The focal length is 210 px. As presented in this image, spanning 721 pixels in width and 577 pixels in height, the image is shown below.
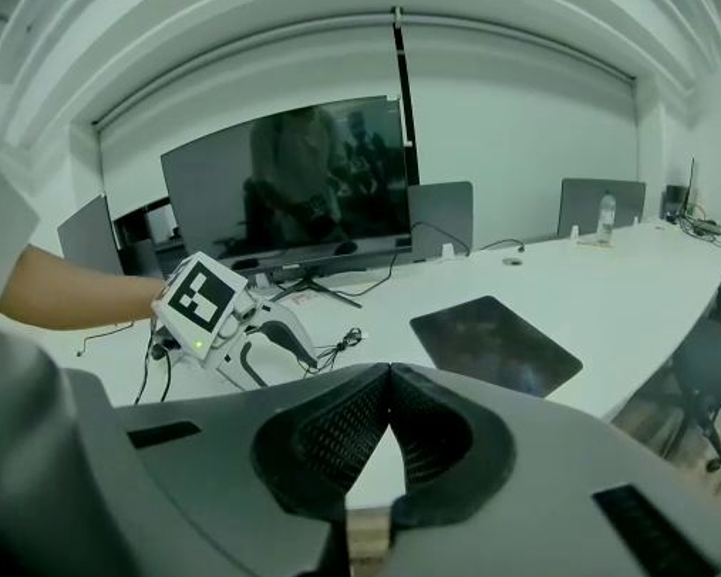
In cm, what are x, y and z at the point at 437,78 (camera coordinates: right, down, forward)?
(29.8, -87.5, 61.2)

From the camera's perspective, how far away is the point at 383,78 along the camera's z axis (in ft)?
2.086

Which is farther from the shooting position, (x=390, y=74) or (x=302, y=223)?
(x=390, y=74)

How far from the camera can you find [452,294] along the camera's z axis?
492 millimetres

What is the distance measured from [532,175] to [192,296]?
4.206 feet

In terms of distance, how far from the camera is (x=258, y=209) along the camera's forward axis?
475 millimetres

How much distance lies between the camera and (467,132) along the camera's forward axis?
2.326 ft

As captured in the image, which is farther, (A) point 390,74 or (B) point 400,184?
(A) point 390,74

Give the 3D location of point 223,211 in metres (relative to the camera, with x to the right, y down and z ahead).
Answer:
(-0.346, -0.183, 0.478)

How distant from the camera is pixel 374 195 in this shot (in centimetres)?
45.6

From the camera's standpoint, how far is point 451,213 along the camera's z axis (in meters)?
0.605

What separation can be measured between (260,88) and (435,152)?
81.1 centimetres

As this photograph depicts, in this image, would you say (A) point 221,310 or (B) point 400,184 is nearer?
(A) point 221,310

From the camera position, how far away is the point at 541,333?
31.2 cm

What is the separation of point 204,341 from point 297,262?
371mm

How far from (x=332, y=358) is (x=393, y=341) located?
116 mm

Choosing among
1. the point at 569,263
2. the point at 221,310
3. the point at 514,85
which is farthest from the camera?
the point at 514,85

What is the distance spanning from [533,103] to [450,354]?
4.033ft

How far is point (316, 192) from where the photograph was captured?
0.455 m

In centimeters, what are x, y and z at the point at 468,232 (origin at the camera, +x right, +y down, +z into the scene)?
(35.6, -18.2, 63.5)

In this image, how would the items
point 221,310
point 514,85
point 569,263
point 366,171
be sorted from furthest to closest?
1. point 514,85
2. point 569,263
3. point 366,171
4. point 221,310

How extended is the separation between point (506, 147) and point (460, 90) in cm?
34.0

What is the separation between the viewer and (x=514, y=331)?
1.099ft
